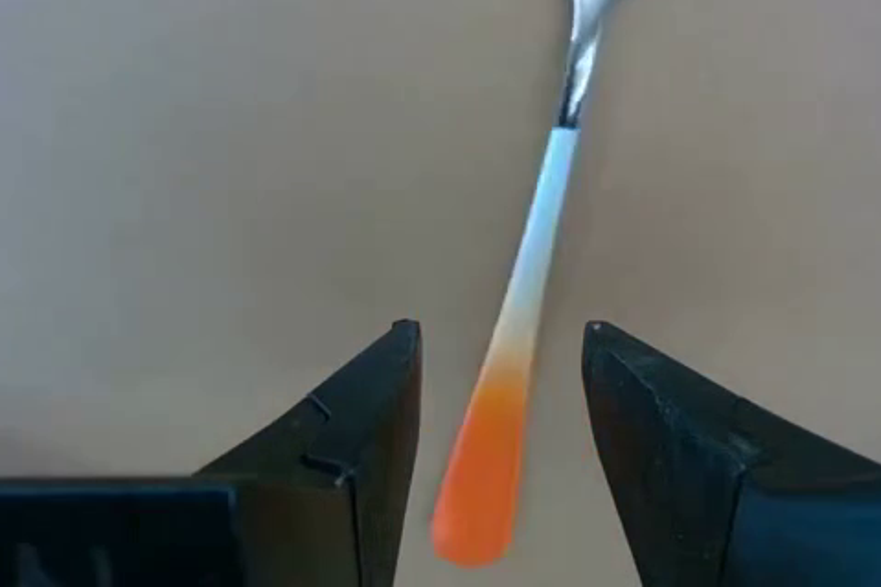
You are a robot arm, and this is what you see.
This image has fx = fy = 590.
Operator: how far the spoon at (541, 275) from gripper fingers
A rough figure will do.
Robot: 0.03 m
